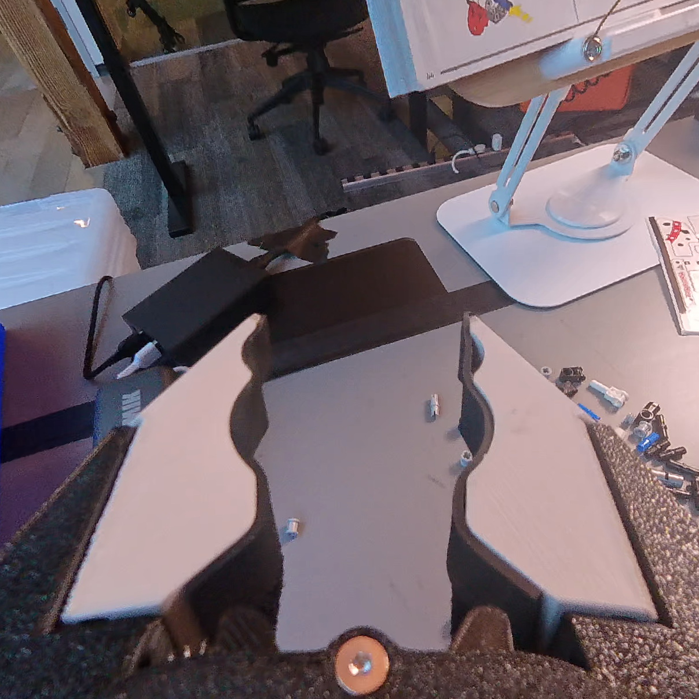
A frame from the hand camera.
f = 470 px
Prompt: From this vantage point, how far off is the spot at pixel (312,571)?
A) 36.4 cm
B) 24.8 cm
C) 16.9 cm
D) 11.5 cm
Response: B) 24.8 cm

Prompt: From this vantage point, how far off is the spot at pixel (258,571)?
A) 7.0 cm
B) 12.0 cm
C) 20.6 cm
D) 4.1 cm
Response: A) 7.0 cm

Prompt: From this vantage point, how far off is the spot at pixel (374,589)?
A) 43.0 cm
B) 23.7 cm
C) 13.0 cm
D) 7.2 cm
Response: B) 23.7 cm

Prompt: From this vantage point, how far off is the spot at pixel (317,582)?
A) 24.4 cm
B) 40.3 cm
C) 66.3 cm
Response: A) 24.4 cm

